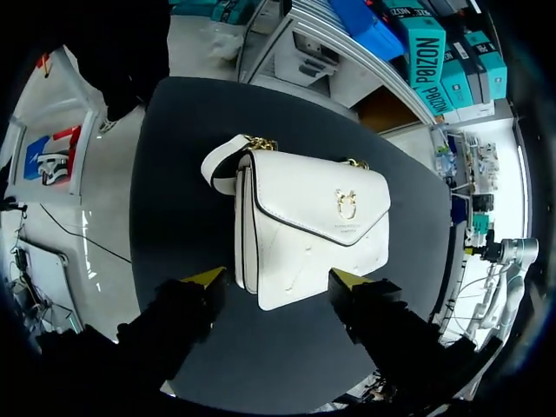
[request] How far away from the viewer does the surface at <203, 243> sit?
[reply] 17.1 centimeters or so.
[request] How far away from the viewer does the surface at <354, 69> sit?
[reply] 81.6 centimeters or so.
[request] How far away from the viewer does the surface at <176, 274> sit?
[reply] 15.7 centimeters or so.
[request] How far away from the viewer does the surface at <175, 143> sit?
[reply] 15.9 centimeters or so.
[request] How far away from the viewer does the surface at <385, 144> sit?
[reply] 32.0 centimeters or so.
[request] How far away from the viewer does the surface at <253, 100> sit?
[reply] 19.6 centimeters or so.
